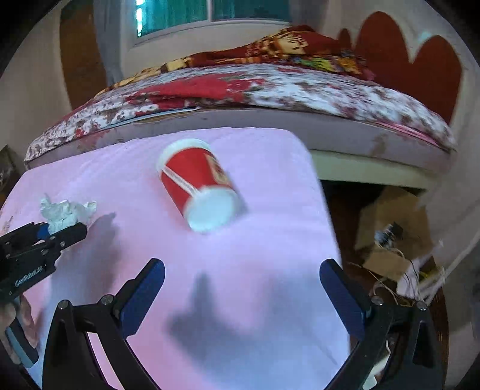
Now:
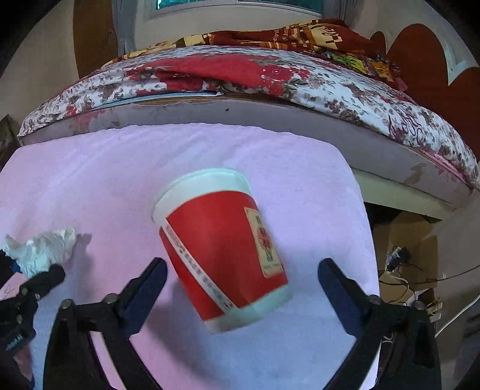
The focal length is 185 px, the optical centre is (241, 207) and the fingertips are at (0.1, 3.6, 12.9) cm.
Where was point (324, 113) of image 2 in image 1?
[278, 108]
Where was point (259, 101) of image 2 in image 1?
[229, 108]
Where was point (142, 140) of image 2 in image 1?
[143, 148]
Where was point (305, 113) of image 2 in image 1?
[264, 111]
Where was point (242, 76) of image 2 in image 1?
[213, 92]
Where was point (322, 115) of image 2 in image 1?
[277, 110]
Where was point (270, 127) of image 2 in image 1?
[237, 125]
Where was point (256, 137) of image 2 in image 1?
[226, 133]
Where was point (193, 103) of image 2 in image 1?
[179, 117]
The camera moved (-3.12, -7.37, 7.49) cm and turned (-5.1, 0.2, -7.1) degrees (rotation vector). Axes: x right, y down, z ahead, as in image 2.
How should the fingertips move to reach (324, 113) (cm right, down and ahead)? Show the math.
In image 1: (278, 108)
Lens distortion: too large to triangulate
Depth ≈ 25.2 cm
Right of the camera ≈ 13.6 cm
Down from the camera ≈ -15.3 cm
From the fingertips = (right, down, depth) - fingertips = (13.6, -15.3, 25.2) - (0.1, 3.6, 12.9) = (13.5, -18.9, 12.3) cm
Would the fingertips close on that exact spot? no
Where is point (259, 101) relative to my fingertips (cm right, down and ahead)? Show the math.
In image 1: (229, 108)
Lens distortion: too large to triangulate
Depth ≈ 25.8 cm
Right of the camera ≈ 2.9 cm
Down from the camera ≈ -16.9 cm
From the fingertips = (right, down, depth) - fingertips = (2.9, -16.9, 25.8) - (0.1, 3.6, 12.9) = (2.8, -20.5, 12.9) cm
Would the fingertips close on that exact spot? no
